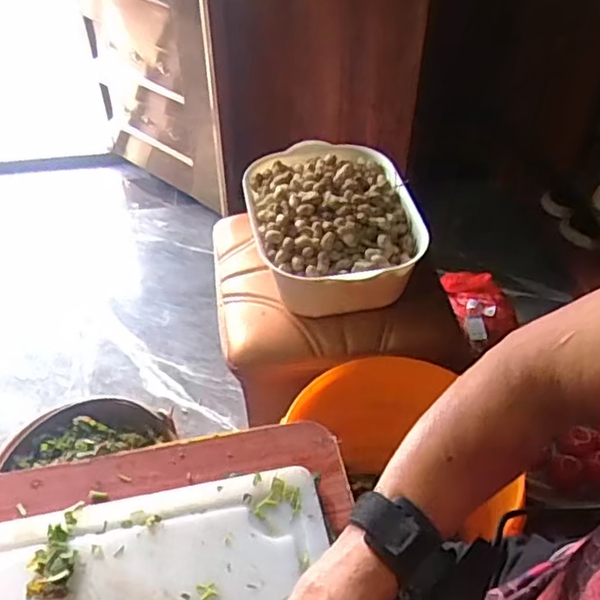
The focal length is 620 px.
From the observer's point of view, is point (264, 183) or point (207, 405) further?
point (207, 405)

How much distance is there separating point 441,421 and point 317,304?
0.51 m

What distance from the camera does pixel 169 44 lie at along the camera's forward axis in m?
1.67

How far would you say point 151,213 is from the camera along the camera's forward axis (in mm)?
1931

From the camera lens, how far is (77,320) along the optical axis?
144.1cm

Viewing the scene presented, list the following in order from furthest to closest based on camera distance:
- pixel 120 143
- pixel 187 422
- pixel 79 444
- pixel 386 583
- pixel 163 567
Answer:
1. pixel 120 143
2. pixel 187 422
3. pixel 79 444
4. pixel 163 567
5. pixel 386 583

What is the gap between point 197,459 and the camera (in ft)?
1.92

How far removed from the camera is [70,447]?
0.94 meters

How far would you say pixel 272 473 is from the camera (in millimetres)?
560

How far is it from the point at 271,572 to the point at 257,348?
1.411 feet

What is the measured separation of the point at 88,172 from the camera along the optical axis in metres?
2.15

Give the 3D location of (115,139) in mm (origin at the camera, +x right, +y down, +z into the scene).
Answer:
(-635, -551, 2143)

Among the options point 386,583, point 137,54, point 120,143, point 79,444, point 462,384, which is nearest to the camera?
point 386,583

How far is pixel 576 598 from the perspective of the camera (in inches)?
13.32

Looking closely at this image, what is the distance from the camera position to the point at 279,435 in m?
0.61

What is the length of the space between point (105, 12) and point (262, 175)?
3.414ft

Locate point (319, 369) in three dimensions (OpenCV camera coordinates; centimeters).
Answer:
(2.8, 10.0, 90.5)

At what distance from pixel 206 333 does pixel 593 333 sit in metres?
1.18

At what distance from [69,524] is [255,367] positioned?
405mm

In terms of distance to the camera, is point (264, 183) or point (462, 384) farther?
point (264, 183)

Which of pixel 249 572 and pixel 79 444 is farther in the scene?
pixel 79 444

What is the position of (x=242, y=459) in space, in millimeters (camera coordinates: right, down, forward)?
(-55, 151, 591)

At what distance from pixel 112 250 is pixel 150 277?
0.854 ft
